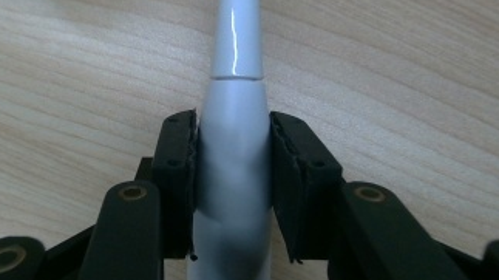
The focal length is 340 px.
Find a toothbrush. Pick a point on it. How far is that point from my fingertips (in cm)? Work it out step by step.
Where the fingertips would meet: at (229, 136), depth: about 11.2 cm
Toothbrush: at (229, 271), depth: about 8.6 cm
Ahead = object depth - fingertip depth = 8.6 - 11.2 = -2.6 cm
Right of the fingertips: about -0.2 cm
Down from the fingertips: about 3.3 cm
Total distance = sqrt(ahead^2 + right^2 + down^2) = sqrt((-2.6)^2 + (-0.2)^2 + 3.3^2) = 4.2 cm
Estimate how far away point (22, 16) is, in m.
0.128
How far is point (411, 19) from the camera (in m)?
0.121
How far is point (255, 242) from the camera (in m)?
0.088
